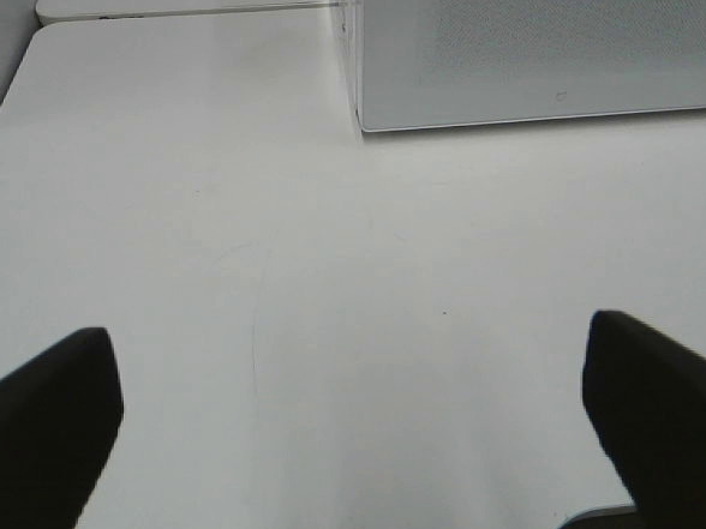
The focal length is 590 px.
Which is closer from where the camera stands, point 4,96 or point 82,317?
point 82,317

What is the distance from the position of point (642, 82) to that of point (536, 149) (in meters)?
0.100

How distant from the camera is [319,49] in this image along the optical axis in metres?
0.611

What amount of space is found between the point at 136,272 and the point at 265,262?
0.094 metres

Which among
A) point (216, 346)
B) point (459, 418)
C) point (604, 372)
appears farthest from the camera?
point (216, 346)

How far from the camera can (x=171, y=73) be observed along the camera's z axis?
1.931ft

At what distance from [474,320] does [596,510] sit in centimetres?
12.9

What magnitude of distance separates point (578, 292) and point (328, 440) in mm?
201

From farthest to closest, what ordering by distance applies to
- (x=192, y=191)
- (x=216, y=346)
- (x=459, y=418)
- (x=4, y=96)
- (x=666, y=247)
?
1. (x=4, y=96)
2. (x=192, y=191)
3. (x=666, y=247)
4. (x=216, y=346)
5. (x=459, y=418)

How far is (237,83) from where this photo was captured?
0.577m

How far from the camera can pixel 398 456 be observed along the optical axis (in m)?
0.350

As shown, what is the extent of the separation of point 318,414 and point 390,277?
0.113m

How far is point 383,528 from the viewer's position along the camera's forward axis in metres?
0.328

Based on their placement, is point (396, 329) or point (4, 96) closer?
point (396, 329)

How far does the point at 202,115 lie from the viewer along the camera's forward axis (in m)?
0.546

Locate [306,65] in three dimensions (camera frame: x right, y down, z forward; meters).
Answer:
(-0.047, -0.202, 0.593)

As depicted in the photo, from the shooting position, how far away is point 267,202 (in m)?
0.477

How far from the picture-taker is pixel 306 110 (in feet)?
1.799

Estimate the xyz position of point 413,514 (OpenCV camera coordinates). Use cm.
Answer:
(3.3, 13.5, 33.2)

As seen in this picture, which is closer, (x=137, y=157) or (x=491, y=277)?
(x=491, y=277)

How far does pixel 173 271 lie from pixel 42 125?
229 millimetres

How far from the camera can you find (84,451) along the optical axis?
10.9 centimetres

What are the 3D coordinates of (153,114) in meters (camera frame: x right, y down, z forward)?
(-0.186, -0.140, 0.549)
